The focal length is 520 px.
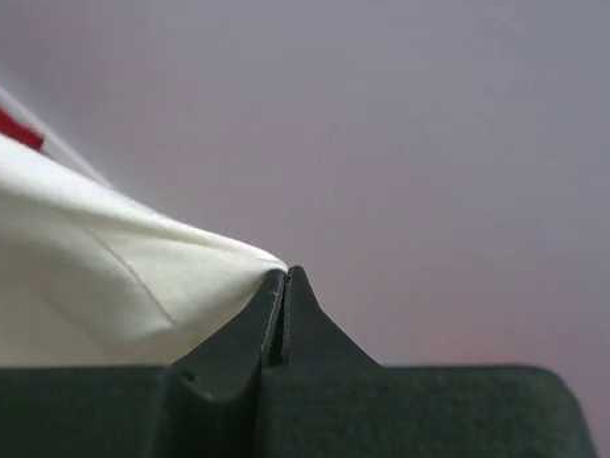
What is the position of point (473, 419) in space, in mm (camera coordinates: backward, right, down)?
(-32, 10, 11)

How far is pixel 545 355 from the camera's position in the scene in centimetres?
60.2

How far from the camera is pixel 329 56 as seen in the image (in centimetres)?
54.4

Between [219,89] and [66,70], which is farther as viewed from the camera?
[66,70]

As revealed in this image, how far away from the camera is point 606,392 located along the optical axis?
23.21 inches

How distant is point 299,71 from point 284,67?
1.8 cm

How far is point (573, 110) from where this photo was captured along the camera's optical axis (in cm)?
46.5

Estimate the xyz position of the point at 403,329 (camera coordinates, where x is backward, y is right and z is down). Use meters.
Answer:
(-0.679, 0.128, 0.130)

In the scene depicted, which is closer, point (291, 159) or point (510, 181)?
point (510, 181)

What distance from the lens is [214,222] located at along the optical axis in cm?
73.9

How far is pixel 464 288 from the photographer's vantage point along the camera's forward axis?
0.609 m

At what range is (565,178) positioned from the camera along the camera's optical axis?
498 mm

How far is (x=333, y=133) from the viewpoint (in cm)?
58.8

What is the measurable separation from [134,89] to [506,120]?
18.61 inches

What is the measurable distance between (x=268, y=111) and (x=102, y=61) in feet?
0.844

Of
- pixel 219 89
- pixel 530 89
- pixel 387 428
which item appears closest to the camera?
pixel 387 428

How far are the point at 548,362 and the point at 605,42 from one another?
1.183ft
